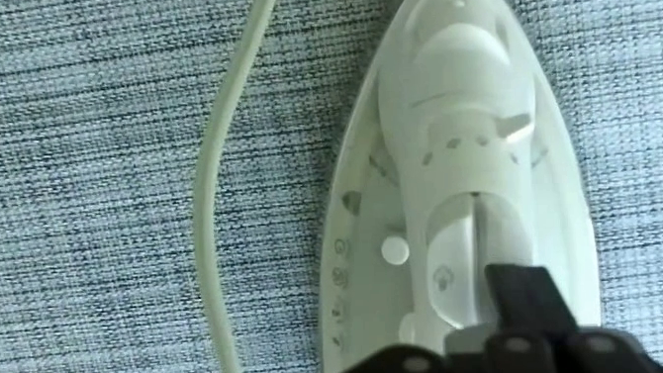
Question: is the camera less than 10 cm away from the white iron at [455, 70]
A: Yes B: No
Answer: B: No

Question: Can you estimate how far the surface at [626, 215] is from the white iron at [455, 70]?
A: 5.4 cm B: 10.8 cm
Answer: B: 10.8 cm

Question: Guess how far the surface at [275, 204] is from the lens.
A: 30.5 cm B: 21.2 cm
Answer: A: 30.5 cm

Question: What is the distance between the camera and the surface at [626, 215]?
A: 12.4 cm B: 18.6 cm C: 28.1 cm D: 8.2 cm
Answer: C: 28.1 cm

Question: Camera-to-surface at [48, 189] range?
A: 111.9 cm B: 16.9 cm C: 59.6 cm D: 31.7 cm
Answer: D: 31.7 cm

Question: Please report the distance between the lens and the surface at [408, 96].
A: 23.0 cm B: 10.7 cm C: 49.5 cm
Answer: A: 23.0 cm

